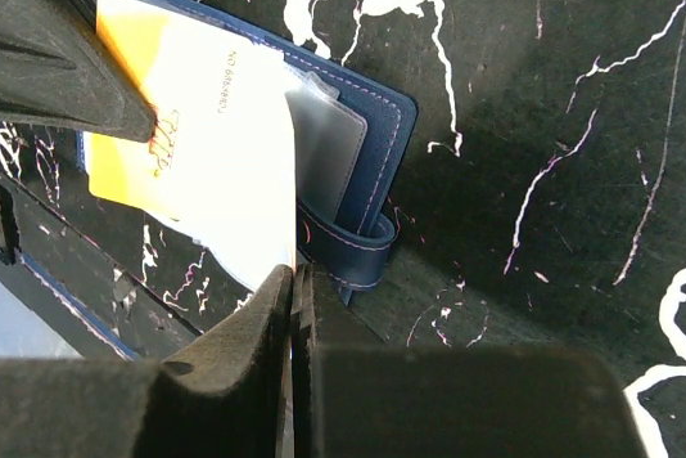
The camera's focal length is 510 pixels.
For the card holder @ <352, 243>, what's the left/right correction for the gripper? To line the gripper up with the card holder @ <352, 243>, it needs to move 18 mm right.
How deep is the card holder @ <352, 243> relative to the fingertips, in the gripper's pointing direction? The along-axis distance from the fingertips to the card holder @ <352, 243> works out to 18 mm.
